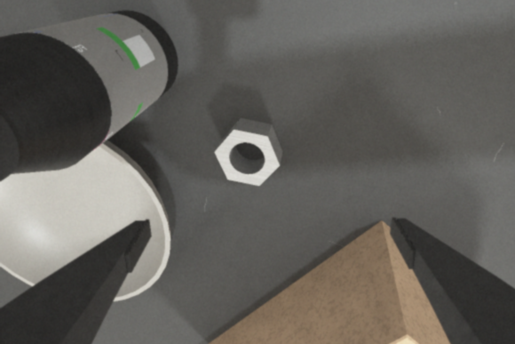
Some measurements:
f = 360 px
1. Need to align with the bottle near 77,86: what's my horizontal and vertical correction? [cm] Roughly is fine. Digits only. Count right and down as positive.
(-6, -5)
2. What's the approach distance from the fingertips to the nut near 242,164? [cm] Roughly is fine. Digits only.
9
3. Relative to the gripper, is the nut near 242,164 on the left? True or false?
True.
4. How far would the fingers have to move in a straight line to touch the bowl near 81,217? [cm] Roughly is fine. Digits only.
18
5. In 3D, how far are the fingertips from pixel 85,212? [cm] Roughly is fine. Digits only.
18
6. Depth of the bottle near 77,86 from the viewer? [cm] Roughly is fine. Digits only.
12
